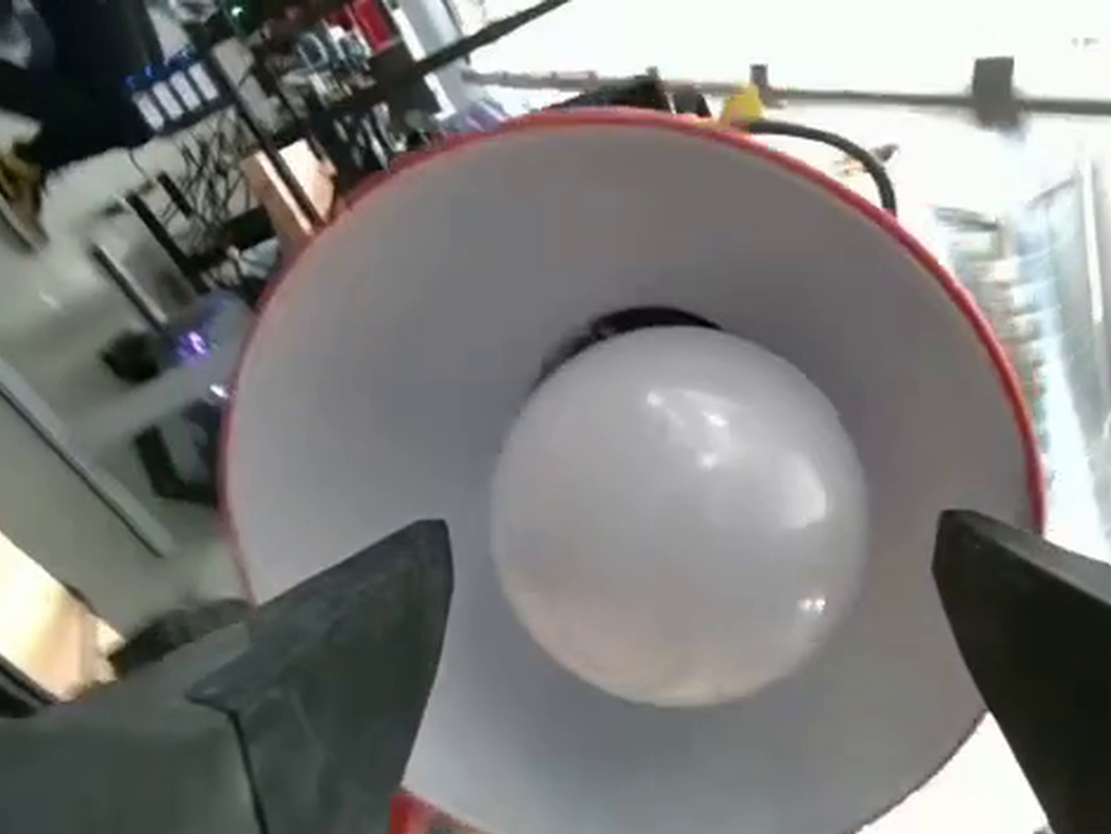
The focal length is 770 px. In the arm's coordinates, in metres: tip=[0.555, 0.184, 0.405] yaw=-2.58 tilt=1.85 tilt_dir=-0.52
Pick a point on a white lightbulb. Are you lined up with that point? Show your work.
White lightbulb: pixel (681, 504)
Going straight down, the gripper lands at: (688, 557)
Gap right in the image ≈ -0.007 m
Gap up in the image ≈ -0.004 m
Image right, in the arm's axes = (cos(yaw), sin(yaw)) = (cos(-2.58), sin(-2.58)) = (-0.846, -0.533)
Image up, in the arm's axes = (-sin(yaw), cos(yaw)) = (0.533, -0.846)
Move = gap right × image right + gap up × image up = -0.007 × (-0.846, -0.533) + (-0.004) × (0.533, -0.846) = (0.004, 0.007) m
New position = tip + move = (0.555, 0.184) + (0.004, 0.007) = (0.559, 0.191) m
Length of the move = √(0.004² + 0.007²) = 0.008 m
Lined up (within 0.02 m)? 0.008 < 0.02, so yes
